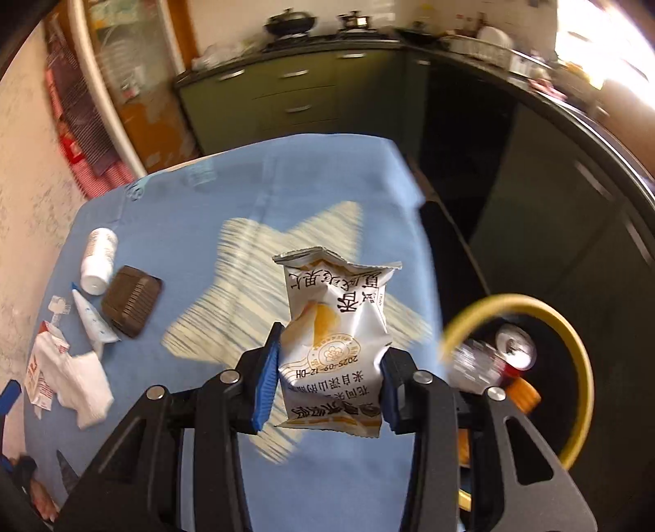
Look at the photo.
Give the depth of the can near (516, 348) relative to the camera. Measure in cm. Roughly is fine.
21 centimetres
The silver-white snack wrapper near (336, 339) — depth (cm)? Roughly is fine.
9 centimetres
Length of the straight line joining the silver-white snack wrapper near (336, 339) and the can near (516, 348) (cm)? Roughly is fine.
25 centimetres
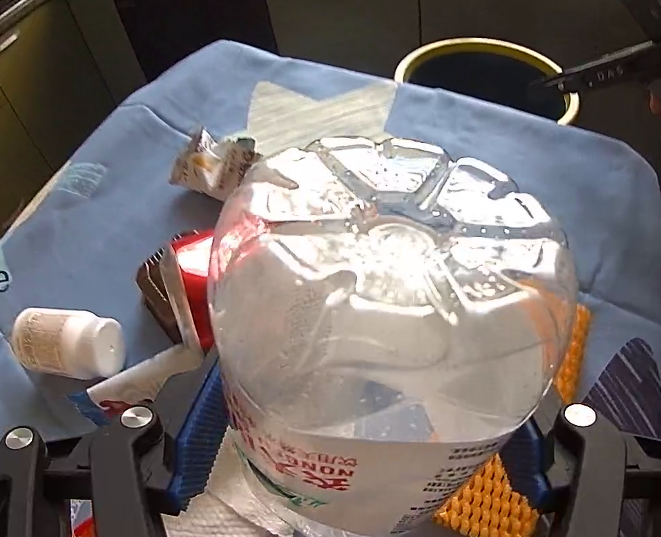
Give the depth of the blue cloth near (93, 222) relative to the camera. Measure in cm. Roughly is fine.
35 centimetres
The surface at (119, 241) — depth (cm)? Roughly is fine.
34 centimetres
Length of the straight line joining the blue cloth near (93, 222) and the surface at (245, 193) (cm)? Roughly is fine.
32 centimetres
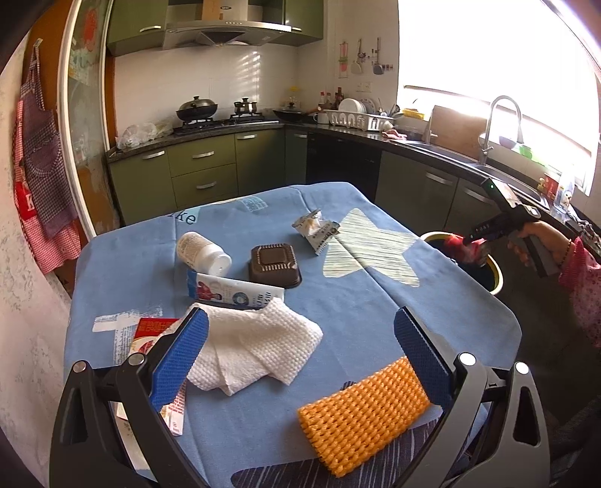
Give the depth of the red-and-white package near (150, 330) relative to the camera. Measure in cm. Roughly is fine.
18 centimetres
The brown plastic tray near (274, 265) — depth (cm)? Roughly is fine.
29 centimetres
Length of the straight line joining the crumpled wrapper near (316, 227) and the surface at (212, 285) (cm)? Roughly is fine.
19 centimetres
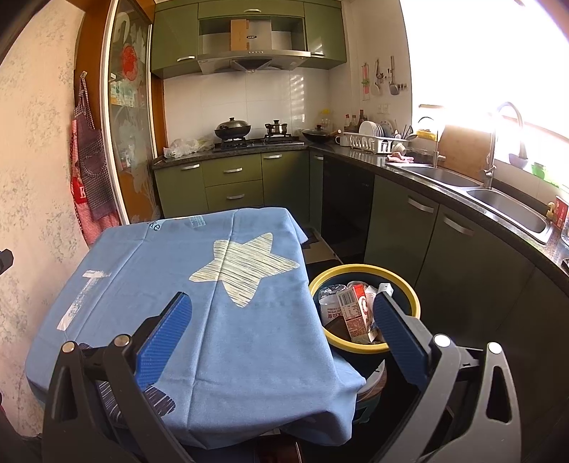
Give the depth of the dish rack near (373, 141) relative to the camera. Measure in cm. Roughly is fine.
123 centimetres
The cloth near (176, 278) — depth (cm)? Roughly is fine.
39 centimetres
Length of the straight line joining the cloth near (176, 278) and the dish rack near (373, 141) (cm)? Roughly is fine.
132 centimetres
